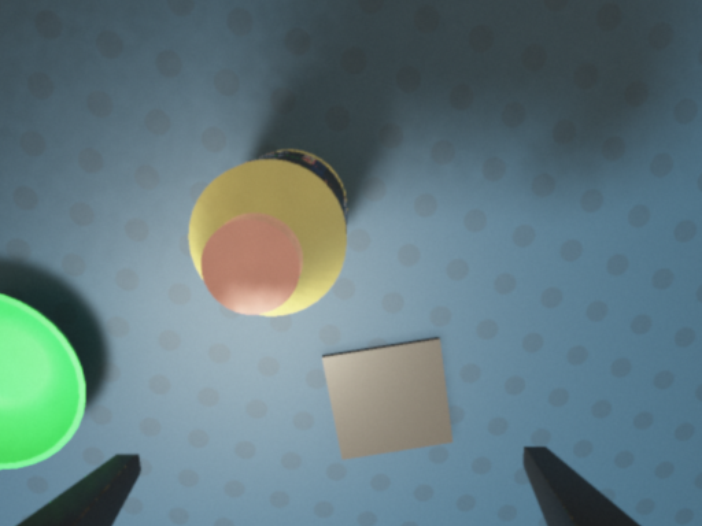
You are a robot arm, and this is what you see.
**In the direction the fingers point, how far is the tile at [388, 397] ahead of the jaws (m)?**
0.16 metres more.

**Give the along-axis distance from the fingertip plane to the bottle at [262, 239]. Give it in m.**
0.03 metres ahead.

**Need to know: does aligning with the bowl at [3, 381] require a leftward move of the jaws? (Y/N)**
Y

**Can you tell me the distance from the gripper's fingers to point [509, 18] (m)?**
0.23 metres.

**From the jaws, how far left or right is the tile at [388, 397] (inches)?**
For the tile at [388, 397]: 1 inch to the right.

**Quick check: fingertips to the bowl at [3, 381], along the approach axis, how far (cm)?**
15 centimetres in the pointing direction.

